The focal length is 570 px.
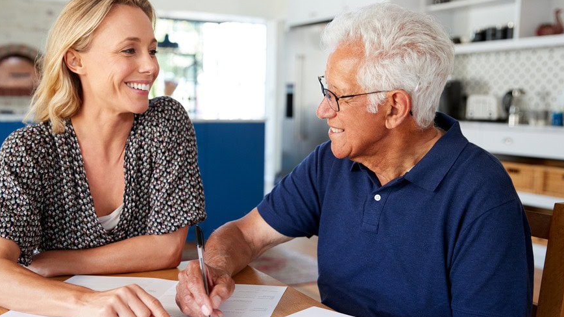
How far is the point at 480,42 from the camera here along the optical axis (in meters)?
4.70

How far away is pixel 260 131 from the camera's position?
15.4 ft

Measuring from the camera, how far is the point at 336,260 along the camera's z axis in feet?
4.61

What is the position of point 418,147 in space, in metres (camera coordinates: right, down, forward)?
(0.33, -0.03, 1.35)

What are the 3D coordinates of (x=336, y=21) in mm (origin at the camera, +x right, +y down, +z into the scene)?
(129, -326, 1348)

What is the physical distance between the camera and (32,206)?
4.42 feet

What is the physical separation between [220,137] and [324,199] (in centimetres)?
312

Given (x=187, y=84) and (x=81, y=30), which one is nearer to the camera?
(x=81, y=30)

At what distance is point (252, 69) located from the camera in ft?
27.1

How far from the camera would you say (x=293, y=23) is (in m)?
6.66

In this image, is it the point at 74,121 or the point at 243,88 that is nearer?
the point at 74,121

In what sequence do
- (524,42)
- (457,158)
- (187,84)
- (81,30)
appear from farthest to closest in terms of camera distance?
(187,84)
(524,42)
(81,30)
(457,158)

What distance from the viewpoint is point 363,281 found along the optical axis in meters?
1.34

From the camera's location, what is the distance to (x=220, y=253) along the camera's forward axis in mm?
1359

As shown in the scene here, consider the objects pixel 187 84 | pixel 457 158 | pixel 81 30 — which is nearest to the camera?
pixel 457 158

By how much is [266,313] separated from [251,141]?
3.58 m

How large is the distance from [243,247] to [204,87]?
22.3 ft

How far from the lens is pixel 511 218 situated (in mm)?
1117

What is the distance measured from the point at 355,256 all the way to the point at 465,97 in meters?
4.11

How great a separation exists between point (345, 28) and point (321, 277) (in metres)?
0.63

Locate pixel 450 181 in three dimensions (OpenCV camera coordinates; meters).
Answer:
(0.36, 0.05, 1.22)

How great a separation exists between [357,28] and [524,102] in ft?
12.8

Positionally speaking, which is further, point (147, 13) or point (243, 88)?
point (243, 88)
